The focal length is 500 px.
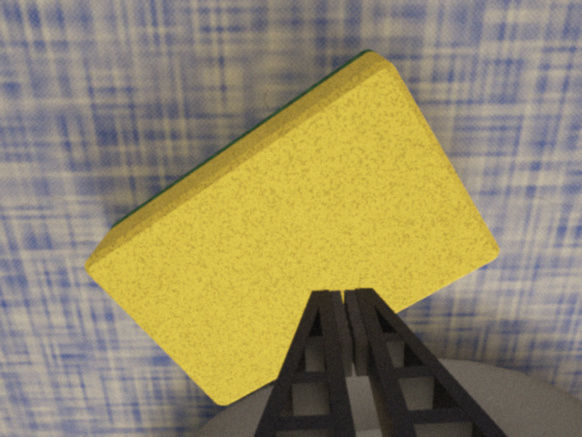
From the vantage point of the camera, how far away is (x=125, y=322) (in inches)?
8.08

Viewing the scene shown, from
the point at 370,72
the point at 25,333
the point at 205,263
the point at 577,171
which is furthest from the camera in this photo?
the point at 25,333

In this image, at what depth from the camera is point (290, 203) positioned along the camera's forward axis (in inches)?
5.90

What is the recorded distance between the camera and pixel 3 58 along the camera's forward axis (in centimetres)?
16.2

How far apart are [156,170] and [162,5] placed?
54 mm

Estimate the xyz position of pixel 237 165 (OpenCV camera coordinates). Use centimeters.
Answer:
(-1.5, -1.5, 14.5)

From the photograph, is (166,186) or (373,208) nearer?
(373,208)

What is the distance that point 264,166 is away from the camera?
14.5 centimetres

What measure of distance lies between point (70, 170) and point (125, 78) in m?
0.040

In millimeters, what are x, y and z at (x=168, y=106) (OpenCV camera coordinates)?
(-41, -38, 169)

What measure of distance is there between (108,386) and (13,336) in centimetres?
4.5

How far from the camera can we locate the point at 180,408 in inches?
8.84

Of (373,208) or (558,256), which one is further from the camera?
(558,256)

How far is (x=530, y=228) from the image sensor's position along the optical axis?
0.619ft

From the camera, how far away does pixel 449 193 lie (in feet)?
0.488

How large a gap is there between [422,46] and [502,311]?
4.39 inches

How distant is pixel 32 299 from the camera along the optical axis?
0.200 metres
